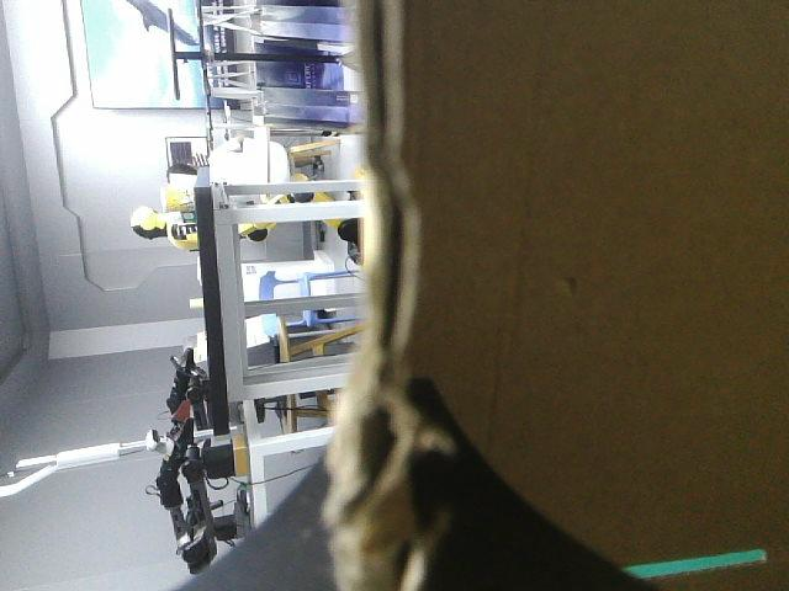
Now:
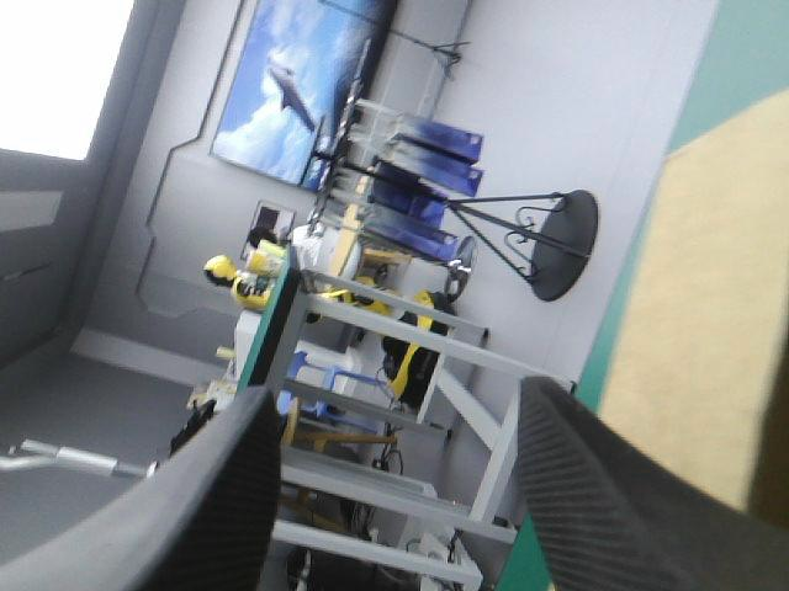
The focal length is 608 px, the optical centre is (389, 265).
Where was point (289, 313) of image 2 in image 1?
[215, 237]
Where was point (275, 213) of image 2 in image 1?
[187, 145]
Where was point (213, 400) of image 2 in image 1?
[190, 351]
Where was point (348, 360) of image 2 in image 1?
[318, 263]
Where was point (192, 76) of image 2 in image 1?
[36, 33]
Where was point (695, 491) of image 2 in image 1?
on the gripper
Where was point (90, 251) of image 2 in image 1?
[20, 255]
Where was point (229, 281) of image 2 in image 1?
[162, 229]
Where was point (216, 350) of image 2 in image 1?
[189, 303]
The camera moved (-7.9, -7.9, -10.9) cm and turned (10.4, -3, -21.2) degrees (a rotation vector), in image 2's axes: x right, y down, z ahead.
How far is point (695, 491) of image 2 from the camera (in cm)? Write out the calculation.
Match in image 1: it moves with the camera, so can't triangulate
Depth by eye ≈ 7.7 cm
